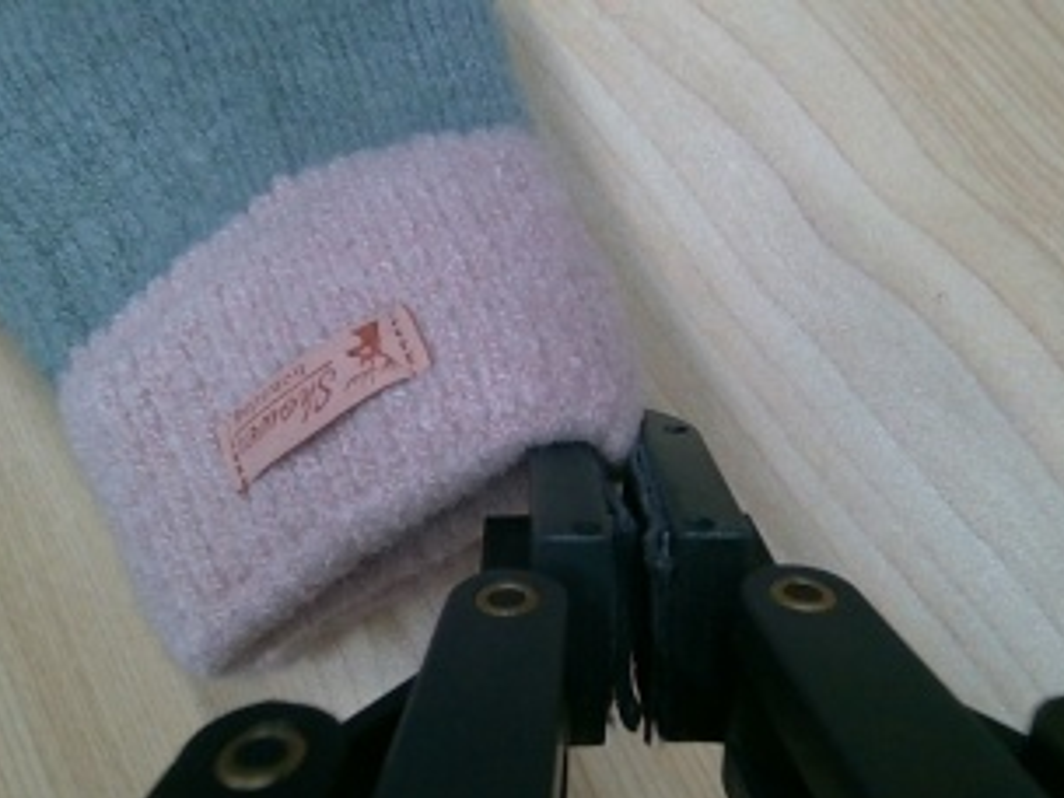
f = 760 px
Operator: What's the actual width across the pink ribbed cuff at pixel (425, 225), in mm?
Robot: 92
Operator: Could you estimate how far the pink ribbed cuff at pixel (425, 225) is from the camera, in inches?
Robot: 4.4
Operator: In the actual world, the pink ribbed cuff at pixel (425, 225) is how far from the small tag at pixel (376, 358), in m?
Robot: 0.026
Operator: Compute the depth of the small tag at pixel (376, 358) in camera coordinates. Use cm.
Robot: 9.7
